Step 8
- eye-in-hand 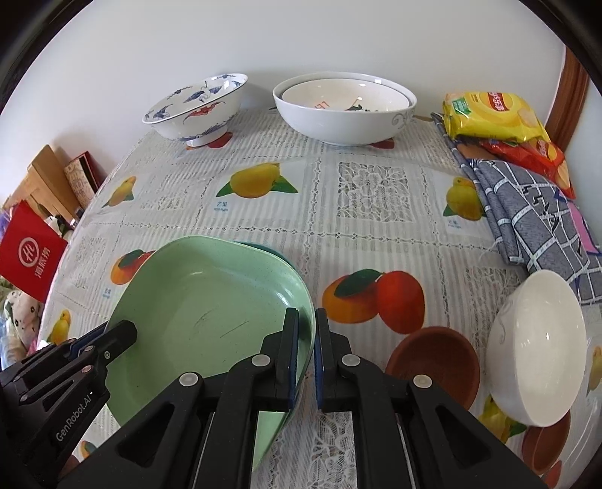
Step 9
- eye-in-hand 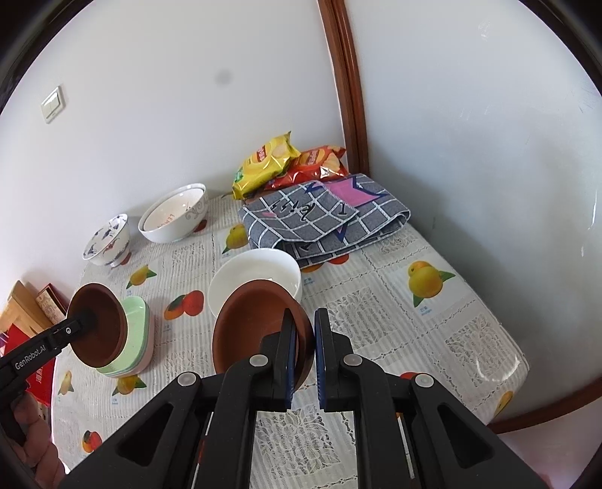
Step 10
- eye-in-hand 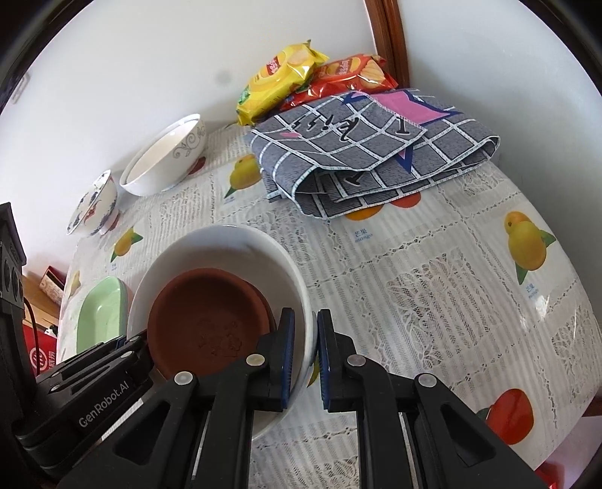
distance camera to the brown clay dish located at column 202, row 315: 12.3cm
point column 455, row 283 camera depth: 15.8cm
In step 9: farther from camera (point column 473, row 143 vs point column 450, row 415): point column 473, row 143
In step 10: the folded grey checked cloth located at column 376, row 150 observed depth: 21.5cm
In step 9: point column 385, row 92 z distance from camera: 42.9cm
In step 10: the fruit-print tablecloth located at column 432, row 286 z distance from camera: 16.3cm
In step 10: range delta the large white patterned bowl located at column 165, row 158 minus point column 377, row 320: 11.5cm
